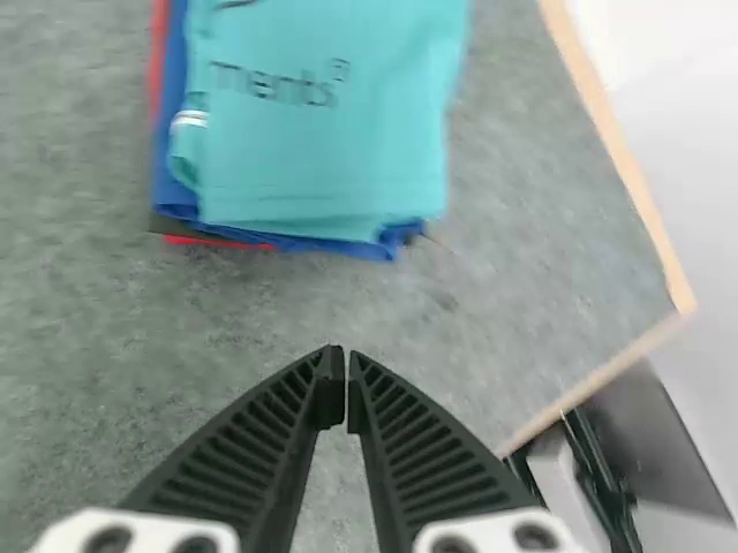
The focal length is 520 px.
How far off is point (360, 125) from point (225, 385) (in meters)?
0.159

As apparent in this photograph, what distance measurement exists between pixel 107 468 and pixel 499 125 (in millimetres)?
334

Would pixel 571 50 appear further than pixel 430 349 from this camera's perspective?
Yes

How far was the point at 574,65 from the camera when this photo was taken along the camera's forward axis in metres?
0.424

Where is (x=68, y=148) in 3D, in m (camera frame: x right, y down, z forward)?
(-0.167, -0.069, 0.279)

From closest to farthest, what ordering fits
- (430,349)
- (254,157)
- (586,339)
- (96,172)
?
(254,157) → (96,172) → (430,349) → (586,339)

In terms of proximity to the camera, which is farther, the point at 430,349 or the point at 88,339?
the point at 430,349

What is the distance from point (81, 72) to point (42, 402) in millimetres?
177

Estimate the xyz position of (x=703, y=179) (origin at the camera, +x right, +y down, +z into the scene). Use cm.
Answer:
(38.4, -11.7, 62.1)

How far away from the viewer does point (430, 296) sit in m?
0.350

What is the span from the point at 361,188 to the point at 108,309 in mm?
149

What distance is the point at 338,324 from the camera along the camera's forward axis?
1.060 ft

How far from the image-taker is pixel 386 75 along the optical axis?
268 millimetres

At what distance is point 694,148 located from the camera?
607mm

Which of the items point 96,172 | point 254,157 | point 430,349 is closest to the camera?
point 254,157

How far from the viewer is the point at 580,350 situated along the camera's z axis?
39.1cm

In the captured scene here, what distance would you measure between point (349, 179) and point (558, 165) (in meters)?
0.218

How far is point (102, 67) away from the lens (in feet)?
0.954

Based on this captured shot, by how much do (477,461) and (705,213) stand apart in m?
0.683

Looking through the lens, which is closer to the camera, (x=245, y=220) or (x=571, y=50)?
(x=245, y=220)

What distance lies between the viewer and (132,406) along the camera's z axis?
0.882ft

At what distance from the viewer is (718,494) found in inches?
34.18

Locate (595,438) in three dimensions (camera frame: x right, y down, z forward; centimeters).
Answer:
(43.0, 32.4, 104.8)
